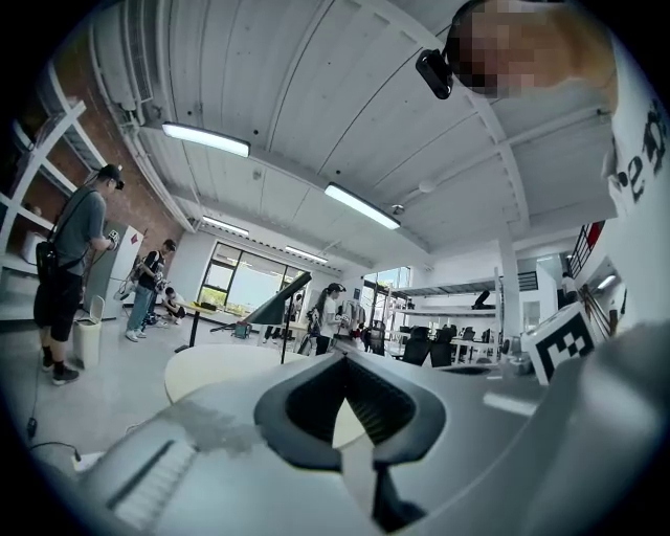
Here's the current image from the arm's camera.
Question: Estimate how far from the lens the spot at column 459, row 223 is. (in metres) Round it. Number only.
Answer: 2.0

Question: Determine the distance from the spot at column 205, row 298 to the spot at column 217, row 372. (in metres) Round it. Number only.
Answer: 4.4

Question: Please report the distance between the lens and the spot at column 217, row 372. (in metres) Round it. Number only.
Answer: 0.5

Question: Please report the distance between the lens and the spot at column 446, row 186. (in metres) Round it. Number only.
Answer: 1.5

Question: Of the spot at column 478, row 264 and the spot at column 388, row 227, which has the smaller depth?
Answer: spot at column 388, row 227

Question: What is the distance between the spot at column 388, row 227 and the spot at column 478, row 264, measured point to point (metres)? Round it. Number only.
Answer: 4.3

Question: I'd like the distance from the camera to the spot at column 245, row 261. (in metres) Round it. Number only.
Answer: 4.0

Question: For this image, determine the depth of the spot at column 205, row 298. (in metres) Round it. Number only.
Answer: 3.6

